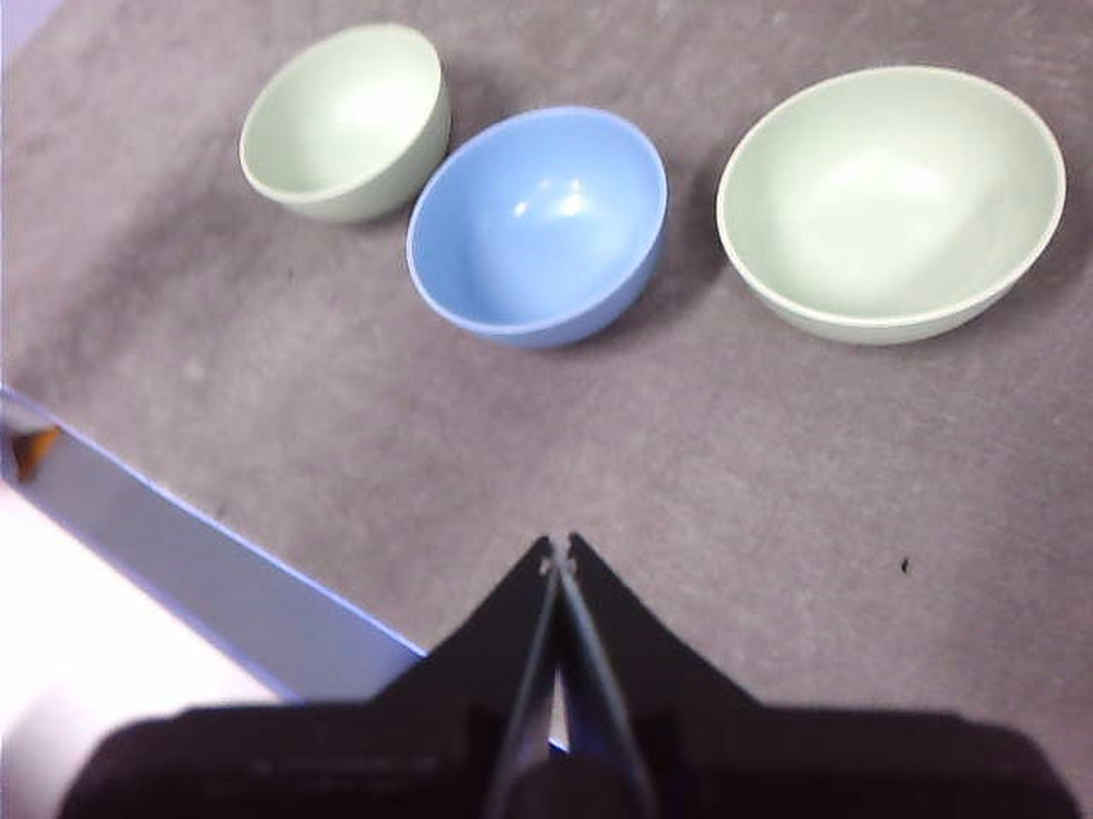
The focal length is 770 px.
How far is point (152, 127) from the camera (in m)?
0.621
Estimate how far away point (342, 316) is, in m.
0.472
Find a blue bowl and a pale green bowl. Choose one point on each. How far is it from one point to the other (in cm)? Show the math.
Blue bowl: at (538, 226), depth ≈ 44.4 cm
Pale green bowl: at (347, 120), depth ≈ 51.8 cm
Offset in the image plane ≈ 15.7 cm
Depth offset = 51.8 - 44.4 = 7.4 cm
Total distance = √(offset in the image plane² + depth offset²) = √(15.7² + 7.4²) = 17.4 cm
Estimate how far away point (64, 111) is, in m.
0.676
